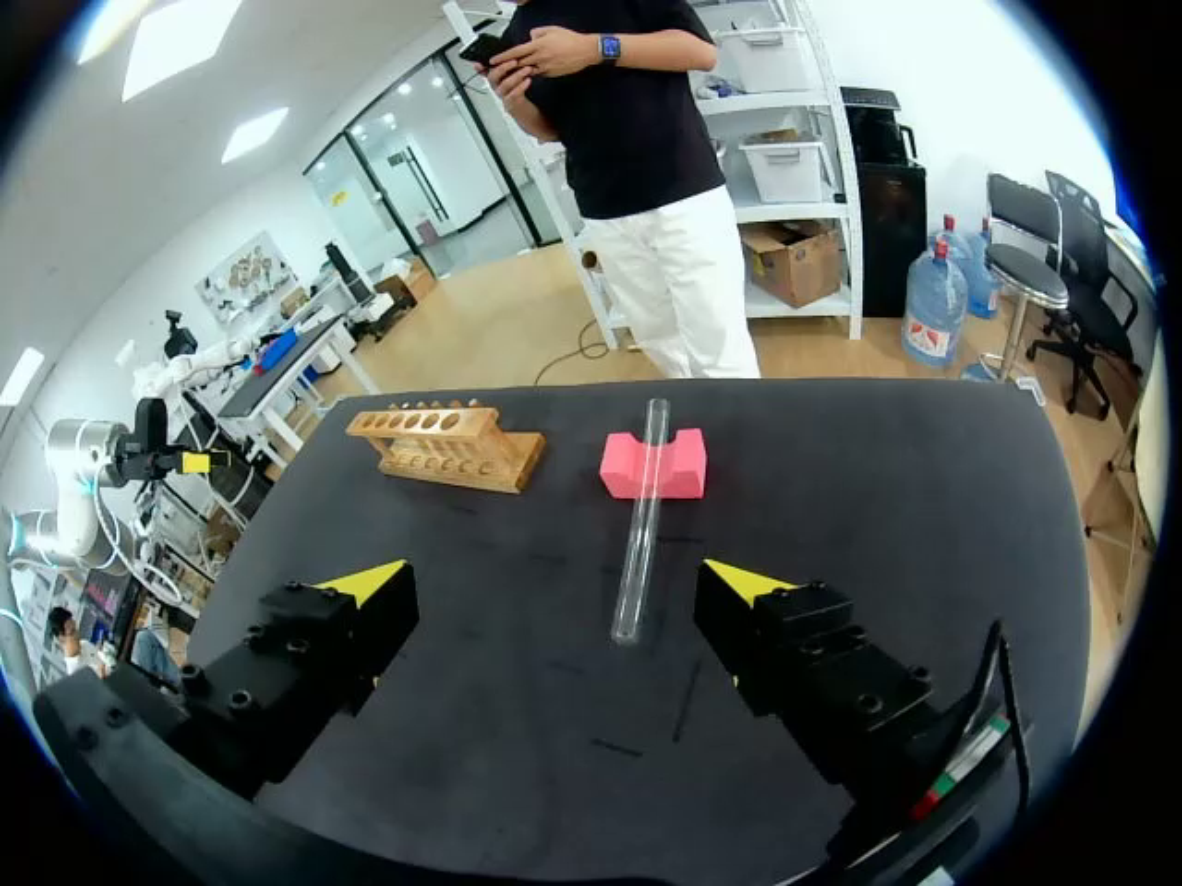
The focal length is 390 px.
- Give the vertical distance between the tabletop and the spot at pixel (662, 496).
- 0.000 m
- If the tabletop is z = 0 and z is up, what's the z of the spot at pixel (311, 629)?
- 0.227 m
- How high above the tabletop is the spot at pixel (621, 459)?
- 0.037 m
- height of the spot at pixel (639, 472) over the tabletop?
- 0.025 m
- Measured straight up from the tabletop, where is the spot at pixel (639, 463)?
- 0.028 m
